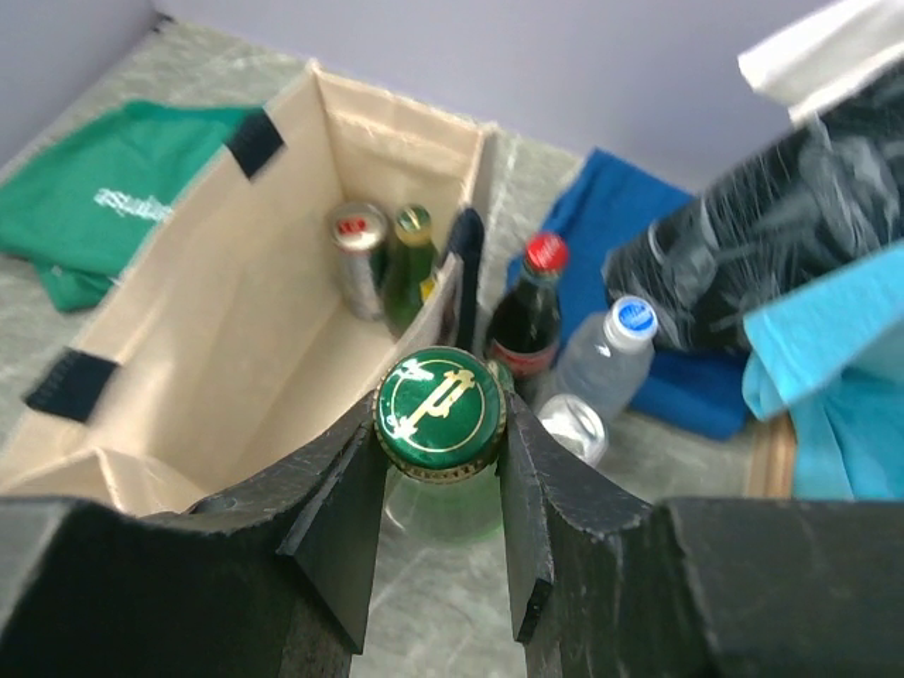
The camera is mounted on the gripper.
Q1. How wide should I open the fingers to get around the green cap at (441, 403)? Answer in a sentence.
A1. The green cap at (441, 403) is approximately 2.8 cm in width.

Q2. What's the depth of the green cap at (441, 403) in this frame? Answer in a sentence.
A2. The depth of the green cap at (441, 403) is 12.1 cm.

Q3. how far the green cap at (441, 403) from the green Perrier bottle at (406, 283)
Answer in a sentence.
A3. The actual distance between the green cap at (441, 403) and the green Perrier bottle at (406, 283) is close to 36.1 cm.

